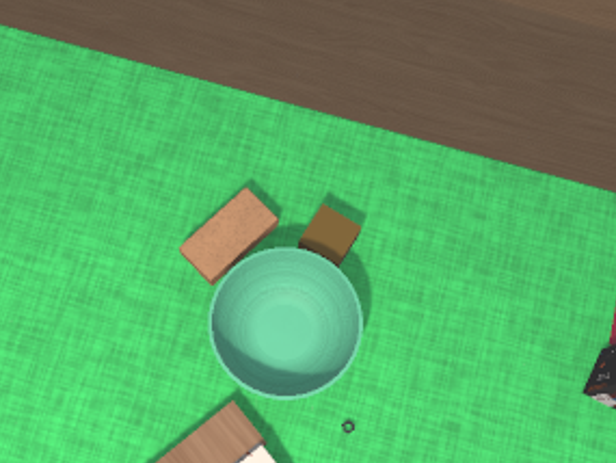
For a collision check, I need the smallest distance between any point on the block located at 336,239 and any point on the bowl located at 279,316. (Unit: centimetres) 1.2 cm
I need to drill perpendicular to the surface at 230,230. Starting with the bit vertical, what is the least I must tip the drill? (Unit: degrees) 0°
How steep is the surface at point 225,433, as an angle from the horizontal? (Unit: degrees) 0°
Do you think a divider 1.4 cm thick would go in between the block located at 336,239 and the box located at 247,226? yes
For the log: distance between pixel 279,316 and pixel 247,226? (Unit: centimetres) 8.3 cm
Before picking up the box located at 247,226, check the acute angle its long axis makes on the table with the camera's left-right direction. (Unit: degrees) 44°
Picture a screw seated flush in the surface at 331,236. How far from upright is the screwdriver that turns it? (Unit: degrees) 0°
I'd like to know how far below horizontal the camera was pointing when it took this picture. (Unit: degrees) 73°
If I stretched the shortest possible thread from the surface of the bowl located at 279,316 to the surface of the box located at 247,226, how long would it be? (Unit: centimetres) 1.8 cm
